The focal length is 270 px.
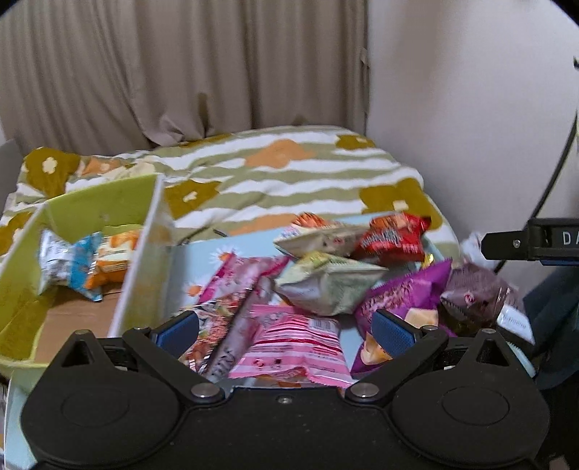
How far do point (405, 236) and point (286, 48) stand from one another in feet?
4.205

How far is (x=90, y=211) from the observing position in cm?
36.8

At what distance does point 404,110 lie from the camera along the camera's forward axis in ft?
3.424

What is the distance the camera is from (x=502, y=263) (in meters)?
0.544

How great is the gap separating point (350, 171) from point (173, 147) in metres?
0.795

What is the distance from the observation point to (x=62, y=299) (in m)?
0.327

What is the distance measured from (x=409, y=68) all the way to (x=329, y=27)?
0.495 m

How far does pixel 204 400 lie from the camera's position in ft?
0.185

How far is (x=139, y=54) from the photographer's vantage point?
86.4 cm

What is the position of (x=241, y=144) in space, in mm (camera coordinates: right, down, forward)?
(-191, -462, 1093)

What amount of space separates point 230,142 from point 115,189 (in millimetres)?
819

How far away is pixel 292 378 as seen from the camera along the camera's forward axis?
23.1 cm

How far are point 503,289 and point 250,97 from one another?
1.455 metres

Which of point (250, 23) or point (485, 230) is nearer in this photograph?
point (485, 230)

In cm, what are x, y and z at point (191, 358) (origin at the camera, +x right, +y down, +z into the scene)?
(-8.4, 9.6, 21.8)

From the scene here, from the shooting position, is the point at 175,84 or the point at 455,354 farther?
the point at 175,84

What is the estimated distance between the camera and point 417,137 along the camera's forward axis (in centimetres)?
102.2

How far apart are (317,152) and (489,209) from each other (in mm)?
712

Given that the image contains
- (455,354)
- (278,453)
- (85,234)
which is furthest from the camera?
(85,234)

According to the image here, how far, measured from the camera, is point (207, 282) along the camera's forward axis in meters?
0.366

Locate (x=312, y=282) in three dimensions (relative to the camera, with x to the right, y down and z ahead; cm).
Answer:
(2.7, 3.2, 26.7)

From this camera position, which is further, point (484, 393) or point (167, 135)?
point (167, 135)

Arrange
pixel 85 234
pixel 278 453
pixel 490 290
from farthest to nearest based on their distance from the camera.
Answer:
1. pixel 85 234
2. pixel 490 290
3. pixel 278 453
